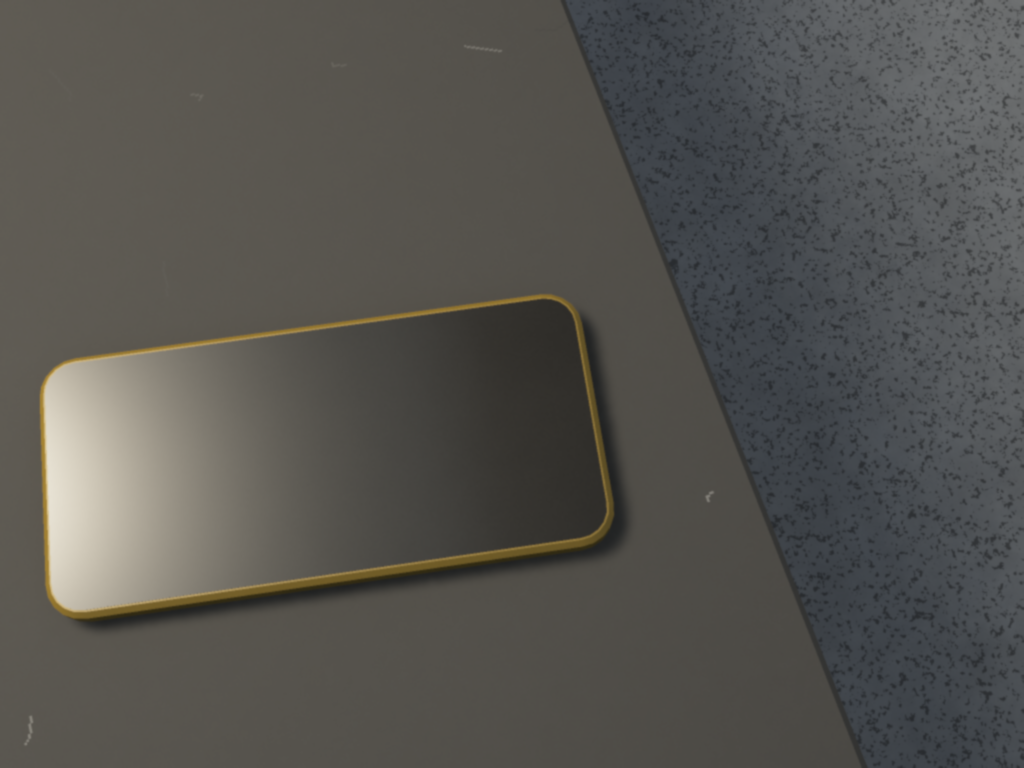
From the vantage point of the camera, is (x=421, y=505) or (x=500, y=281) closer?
(x=421, y=505)

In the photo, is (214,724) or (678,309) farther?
(678,309)

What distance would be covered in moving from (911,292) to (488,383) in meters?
0.746

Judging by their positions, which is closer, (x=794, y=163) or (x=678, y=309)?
(x=678, y=309)

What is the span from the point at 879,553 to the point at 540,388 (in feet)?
2.197

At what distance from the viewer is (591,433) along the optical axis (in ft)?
1.199

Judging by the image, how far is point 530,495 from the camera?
36.0 centimetres

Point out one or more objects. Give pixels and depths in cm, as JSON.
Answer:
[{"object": "phone", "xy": [320, 457], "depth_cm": 36.4}]

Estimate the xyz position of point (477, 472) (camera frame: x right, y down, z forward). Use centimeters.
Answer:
(-0.9, 2.4, 36.2)

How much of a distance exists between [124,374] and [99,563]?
5.3 centimetres

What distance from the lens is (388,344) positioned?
374 mm

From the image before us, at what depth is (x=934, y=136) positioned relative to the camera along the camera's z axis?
42.79 inches

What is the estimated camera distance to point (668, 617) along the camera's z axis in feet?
1.172

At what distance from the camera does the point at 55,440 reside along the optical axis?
36.6 cm

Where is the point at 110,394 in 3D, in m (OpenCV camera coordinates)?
(-0.111, 0.003, 0.370)

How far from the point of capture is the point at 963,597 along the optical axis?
96.4cm

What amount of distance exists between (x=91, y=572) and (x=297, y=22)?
0.594 feet

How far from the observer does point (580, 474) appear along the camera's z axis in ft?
1.186
